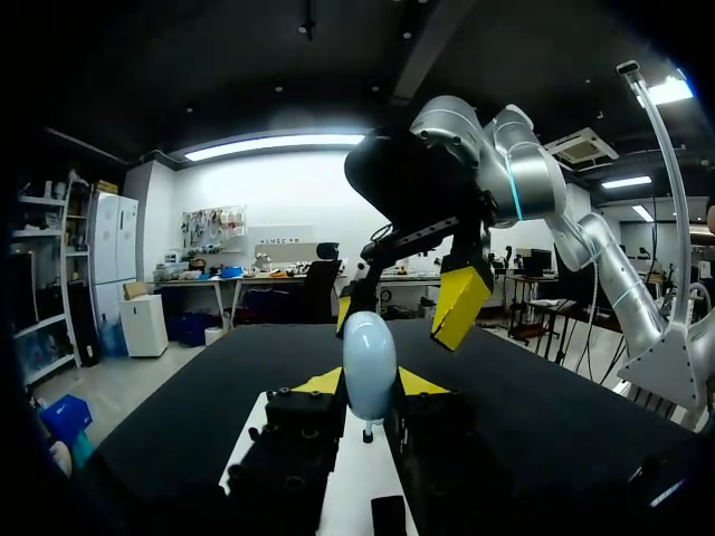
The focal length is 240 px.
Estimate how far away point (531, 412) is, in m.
0.220
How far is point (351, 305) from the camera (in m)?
0.191
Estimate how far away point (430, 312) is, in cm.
296.1
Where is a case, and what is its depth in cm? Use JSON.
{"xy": [370, 361], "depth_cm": 9.9}
